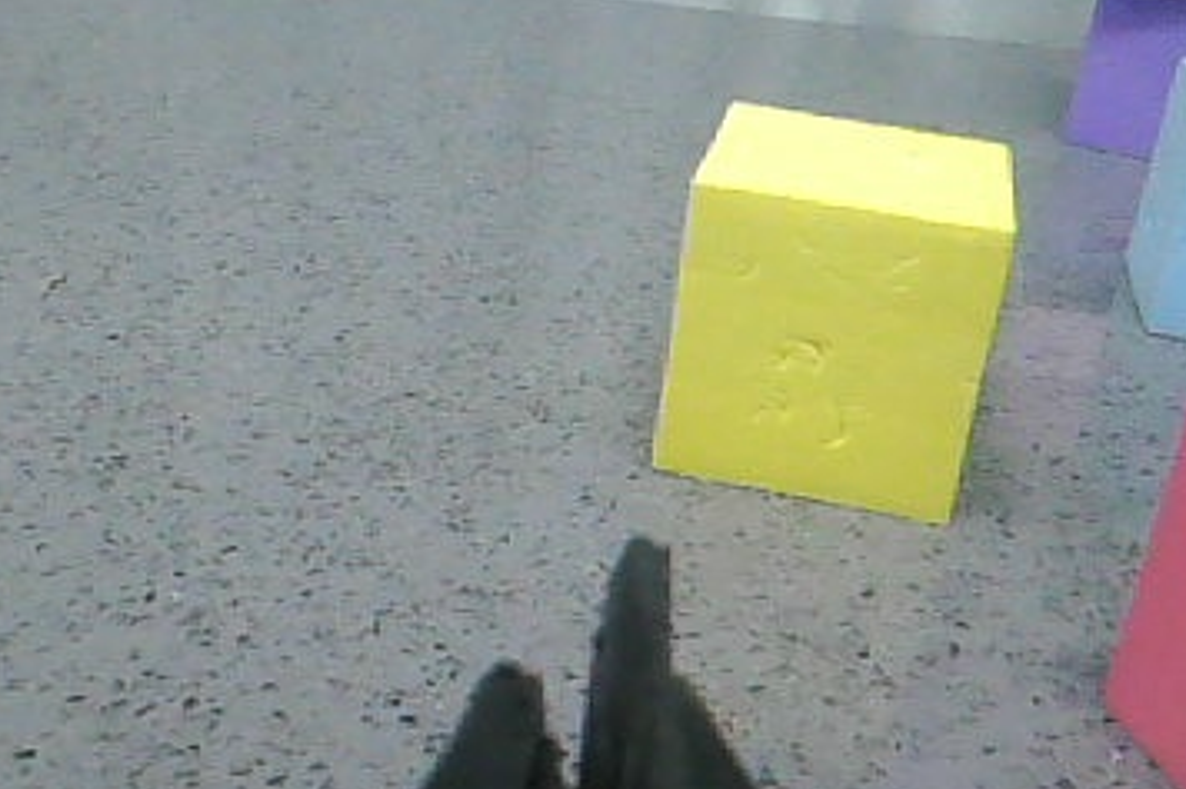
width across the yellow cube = 6 centimeters
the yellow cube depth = 31 centimeters
